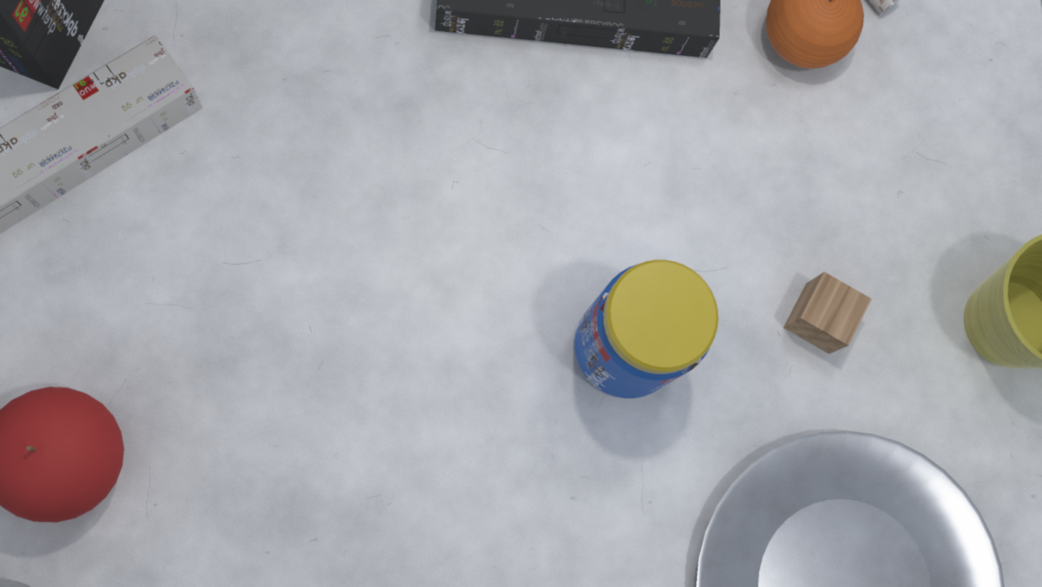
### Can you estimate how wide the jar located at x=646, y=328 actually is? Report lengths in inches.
3 inches

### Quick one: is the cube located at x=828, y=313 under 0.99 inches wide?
No

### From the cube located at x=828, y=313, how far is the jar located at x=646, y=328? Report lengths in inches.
6 inches

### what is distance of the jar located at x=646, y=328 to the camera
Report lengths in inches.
26 inches

